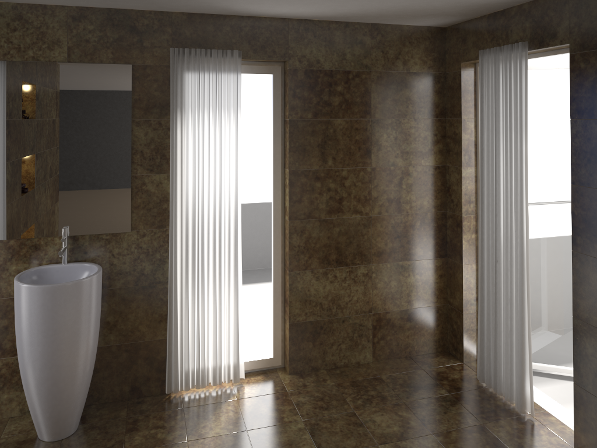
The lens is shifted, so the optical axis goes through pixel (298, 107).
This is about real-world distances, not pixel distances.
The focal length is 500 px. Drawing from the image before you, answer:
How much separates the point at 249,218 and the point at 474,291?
3.01 meters

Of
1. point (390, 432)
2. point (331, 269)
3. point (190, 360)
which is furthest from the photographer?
point (331, 269)

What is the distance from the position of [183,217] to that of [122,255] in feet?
1.45

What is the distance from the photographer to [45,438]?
110 inches

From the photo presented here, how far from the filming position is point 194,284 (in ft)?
10.8

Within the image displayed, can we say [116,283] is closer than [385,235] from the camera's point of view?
Yes

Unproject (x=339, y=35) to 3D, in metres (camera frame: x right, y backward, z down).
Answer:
(0.30, -3.67, -0.53)

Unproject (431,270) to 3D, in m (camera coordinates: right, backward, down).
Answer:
(1.01, -3.85, 1.24)

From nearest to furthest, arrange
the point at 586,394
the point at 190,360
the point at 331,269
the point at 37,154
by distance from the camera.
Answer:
the point at 586,394 < the point at 37,154 < the point at 190,360 < the point at 331,269

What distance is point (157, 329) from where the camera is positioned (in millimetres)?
3273

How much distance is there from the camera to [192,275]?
10.8 ft

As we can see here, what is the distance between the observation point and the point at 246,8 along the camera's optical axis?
325cm

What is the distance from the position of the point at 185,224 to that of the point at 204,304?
55 cm

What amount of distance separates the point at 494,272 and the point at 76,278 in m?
2.64

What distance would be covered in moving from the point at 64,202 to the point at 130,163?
45 centimetres

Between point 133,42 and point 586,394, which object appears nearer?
point 586,394

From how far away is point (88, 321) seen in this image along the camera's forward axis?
9.27 ft

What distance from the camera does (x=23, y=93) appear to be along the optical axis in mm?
3068

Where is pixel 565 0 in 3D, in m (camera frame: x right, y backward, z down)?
(1.48, -2.80, -0.59)

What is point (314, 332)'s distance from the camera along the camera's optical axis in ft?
11.7

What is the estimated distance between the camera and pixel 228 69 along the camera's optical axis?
340 centimetres

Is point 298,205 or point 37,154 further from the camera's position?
point 298,205

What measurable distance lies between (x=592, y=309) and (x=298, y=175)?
1.89 m
